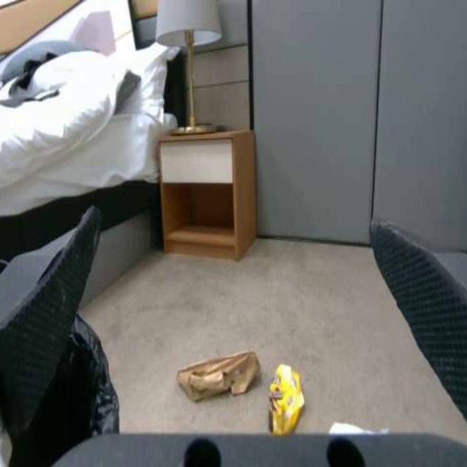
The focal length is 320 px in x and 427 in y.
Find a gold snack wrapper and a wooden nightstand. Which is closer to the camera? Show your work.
Gold snack wrapper: pixel (287, 399), depth ~ 68.9 cm
Wooden nightstand: pixel (206, 169), depth ~ 138.7 cm
Compare the depths: 68.9 < 138.7
Closer: gold snack wrapper
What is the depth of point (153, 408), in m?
0.723
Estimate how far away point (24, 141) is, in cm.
86.5
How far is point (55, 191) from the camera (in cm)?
98.8
